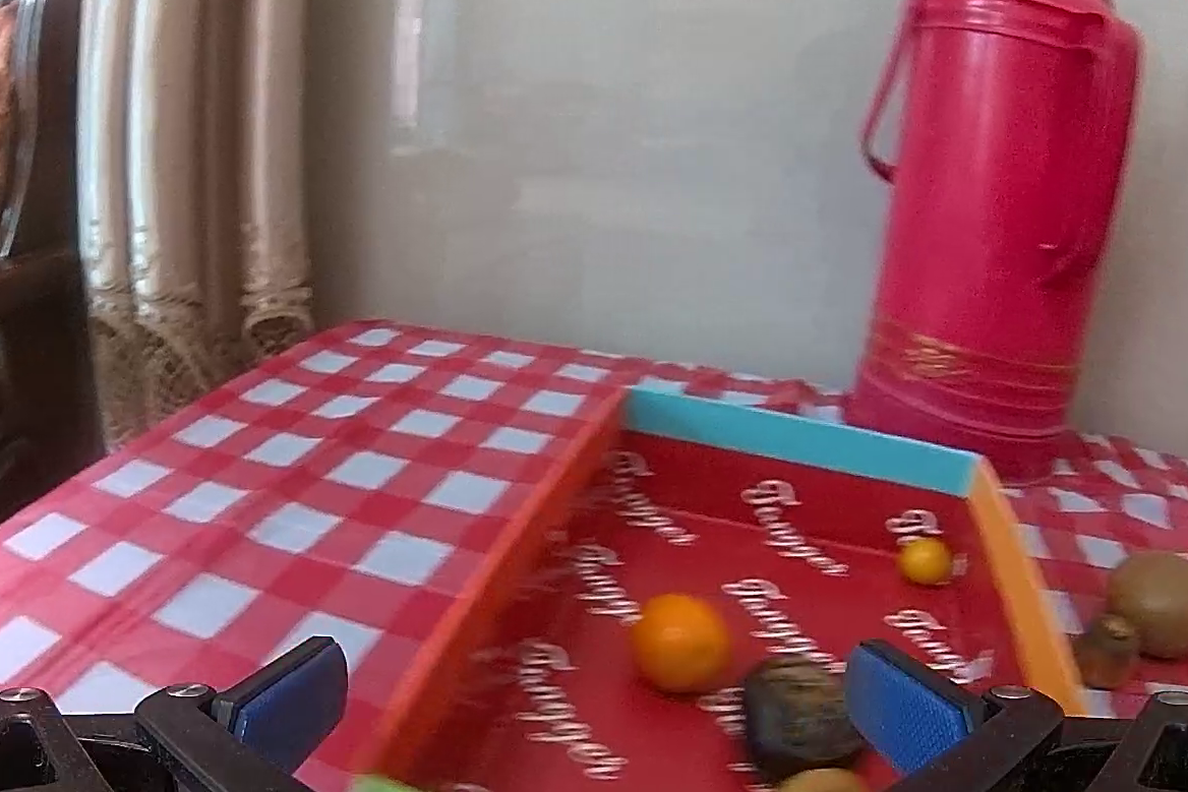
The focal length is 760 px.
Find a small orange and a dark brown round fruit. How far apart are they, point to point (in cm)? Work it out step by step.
Small orange: at (680, 637), depth ~ 23.3 cm
Dark brown round fruit: at (1161, 592), depth ~ 25.6 cm
Gap across the image ~ 21.6 cm
Depth gap = 25.6 - 23.3 = 2.3 cm
Total distance = sqrt(gap across the image**2 + depth gap**2) = sqrt(21.6**2 + 2.3**2) = 21.7 cm
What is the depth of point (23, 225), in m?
0.534
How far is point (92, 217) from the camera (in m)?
0.495
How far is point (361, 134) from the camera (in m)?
0.588
